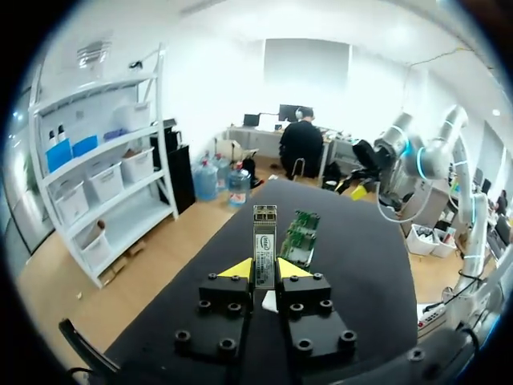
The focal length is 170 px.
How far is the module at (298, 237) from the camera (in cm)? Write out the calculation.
Actual size ≈ 6.0 cm
Opposite edges: (287, 234), (314, 242)
Apparent size = √((314 - 287)² + (242 - 234)²) = 28 px
Depth = focal length · actual size / apparent size = 170 · 6.0 / 28 = 36.4 cm
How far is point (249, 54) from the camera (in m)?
2.50
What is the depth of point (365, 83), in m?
2.03
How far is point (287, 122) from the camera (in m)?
2.73
